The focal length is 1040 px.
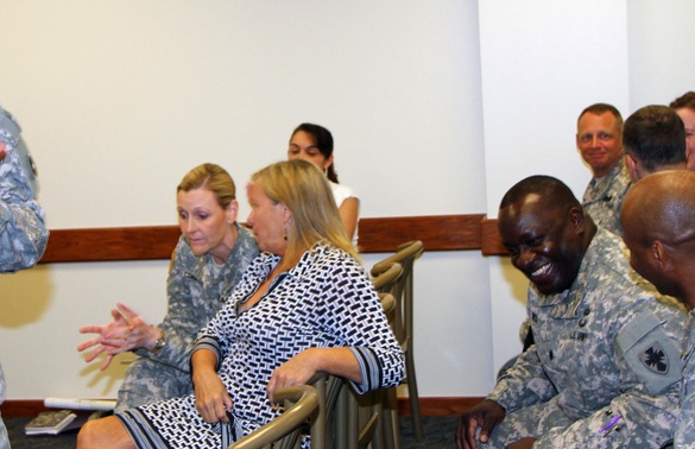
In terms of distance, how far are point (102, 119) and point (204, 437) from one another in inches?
116

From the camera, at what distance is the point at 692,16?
194 inches

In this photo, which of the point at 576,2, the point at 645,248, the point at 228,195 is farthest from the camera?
the point at 576,2

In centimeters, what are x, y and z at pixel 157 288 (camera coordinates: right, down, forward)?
(-101, 34, 548)

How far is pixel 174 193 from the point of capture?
540cm

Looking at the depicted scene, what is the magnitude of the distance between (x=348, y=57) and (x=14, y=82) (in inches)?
71.1

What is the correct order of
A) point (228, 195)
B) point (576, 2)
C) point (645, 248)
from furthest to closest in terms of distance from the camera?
point (576, 2) → point (228, 195) → point (645, 248)

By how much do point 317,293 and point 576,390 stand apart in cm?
73

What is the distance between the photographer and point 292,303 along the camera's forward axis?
2915 mm

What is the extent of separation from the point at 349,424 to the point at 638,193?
4.28ft

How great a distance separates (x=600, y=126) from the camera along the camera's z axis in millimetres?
4475

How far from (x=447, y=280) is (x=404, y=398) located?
668 mm

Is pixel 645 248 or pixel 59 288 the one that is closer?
pixel 645 248

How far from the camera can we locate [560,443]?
99.3 inches

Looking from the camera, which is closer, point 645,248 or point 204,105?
point 645,248

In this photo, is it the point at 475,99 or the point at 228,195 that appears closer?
the point at 228,195

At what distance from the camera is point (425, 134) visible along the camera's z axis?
5.18m

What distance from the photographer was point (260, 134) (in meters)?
5.33

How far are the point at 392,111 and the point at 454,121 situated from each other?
1.01 feet

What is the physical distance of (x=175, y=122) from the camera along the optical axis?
538cm

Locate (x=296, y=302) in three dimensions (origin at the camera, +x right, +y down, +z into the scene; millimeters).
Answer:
(-144, 218, 2912)

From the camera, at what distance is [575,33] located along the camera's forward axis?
15.6 feet

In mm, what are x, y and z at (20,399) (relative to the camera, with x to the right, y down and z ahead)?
(-1806, 971, 5625)
